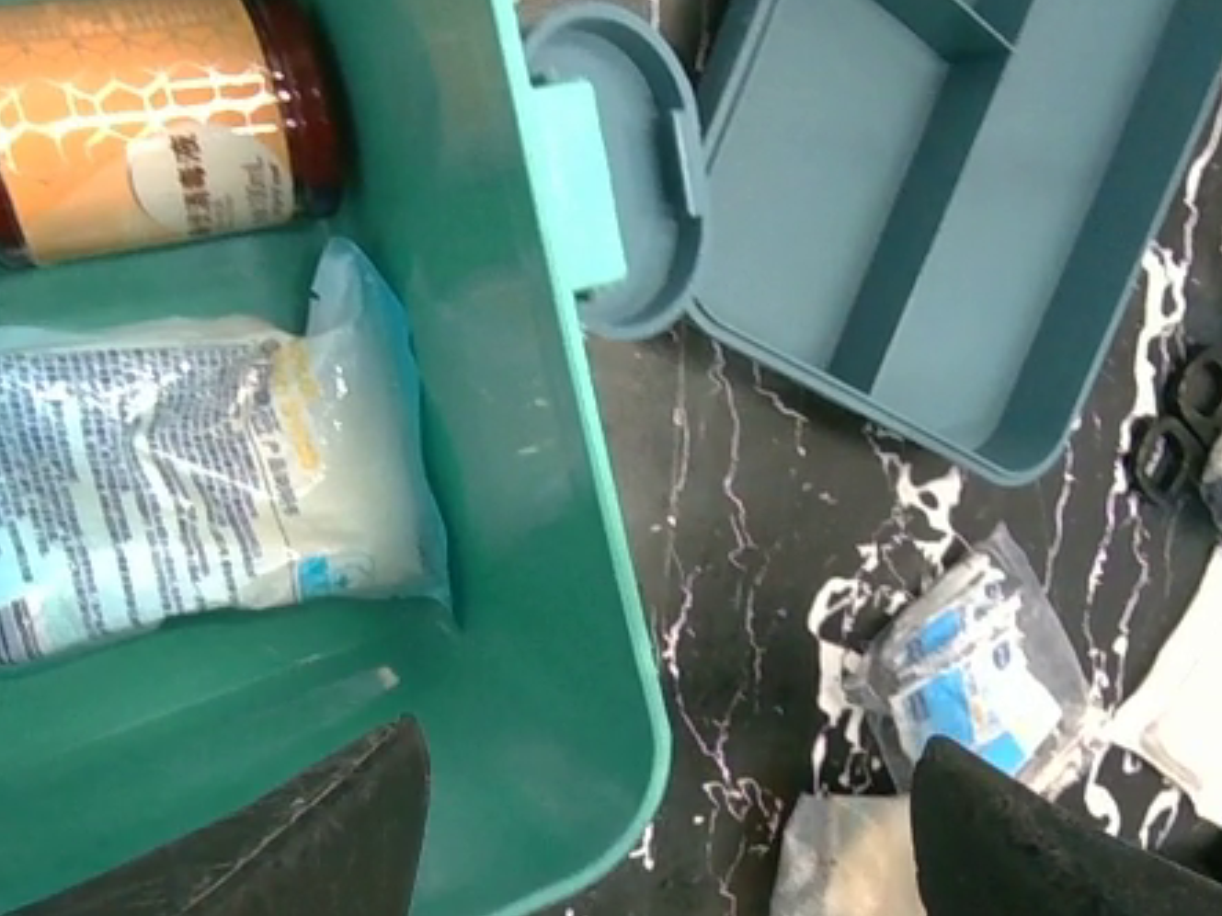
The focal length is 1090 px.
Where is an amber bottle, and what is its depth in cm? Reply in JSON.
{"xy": [48, 131], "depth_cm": 18.1}
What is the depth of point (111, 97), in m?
0.184
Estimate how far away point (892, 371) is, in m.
0.335
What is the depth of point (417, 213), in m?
0.194
